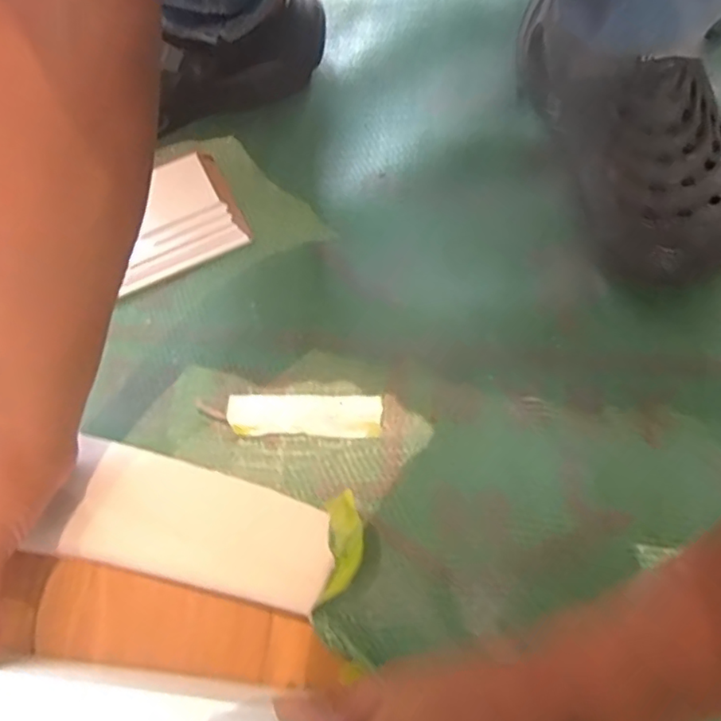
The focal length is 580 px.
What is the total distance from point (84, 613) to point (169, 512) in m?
0.08

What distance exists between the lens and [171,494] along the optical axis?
381mm

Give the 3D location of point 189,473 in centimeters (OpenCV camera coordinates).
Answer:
(-11.3, 7.5, 38.2)

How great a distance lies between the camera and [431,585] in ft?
1.18

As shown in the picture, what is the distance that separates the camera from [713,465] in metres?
0.38

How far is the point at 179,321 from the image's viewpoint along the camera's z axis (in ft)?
1.47

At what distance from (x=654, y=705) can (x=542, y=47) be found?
478 millimetres

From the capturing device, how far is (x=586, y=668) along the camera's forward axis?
249 mm

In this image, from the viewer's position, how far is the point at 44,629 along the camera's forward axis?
1.198ft

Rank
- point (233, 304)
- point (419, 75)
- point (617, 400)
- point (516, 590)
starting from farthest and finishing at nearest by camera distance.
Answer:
point (419, 75) → point (233, 304) → point (617, 400) → point (516, 590)

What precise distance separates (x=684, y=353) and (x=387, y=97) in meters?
0.33

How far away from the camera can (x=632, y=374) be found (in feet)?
1.35

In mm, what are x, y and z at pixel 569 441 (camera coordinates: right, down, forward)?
(145, 56, 400)

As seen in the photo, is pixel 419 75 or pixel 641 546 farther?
pixel 419 75

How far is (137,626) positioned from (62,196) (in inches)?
10.52

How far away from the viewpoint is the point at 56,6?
0.737 feet

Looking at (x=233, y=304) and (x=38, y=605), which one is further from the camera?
(x=233, y=304)

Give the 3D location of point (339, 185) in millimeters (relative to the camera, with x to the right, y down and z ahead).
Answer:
(-18, -148, 487)

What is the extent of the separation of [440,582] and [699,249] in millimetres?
279

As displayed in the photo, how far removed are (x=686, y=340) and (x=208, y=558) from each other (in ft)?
1.19

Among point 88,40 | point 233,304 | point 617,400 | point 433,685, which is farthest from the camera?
point 233,304

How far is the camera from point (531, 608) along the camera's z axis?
1.137 feet

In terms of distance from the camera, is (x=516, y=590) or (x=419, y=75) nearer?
(x=516, y=590)
